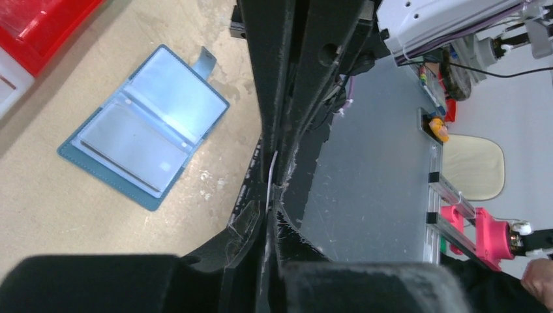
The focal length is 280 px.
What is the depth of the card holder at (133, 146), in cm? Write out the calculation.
Real span ≈ 15.0 cm
Edges: (105, 182), (187, 65)
Span in pixels = √((187 − 105)² + (182 − 65)²) = 143 px
Depth = focal length × real span ÷ span in pixels = 280 × 15.0 ÷ 143 = 29.4 cm
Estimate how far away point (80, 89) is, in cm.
26.9
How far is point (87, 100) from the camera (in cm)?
27.1
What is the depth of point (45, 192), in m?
0.239
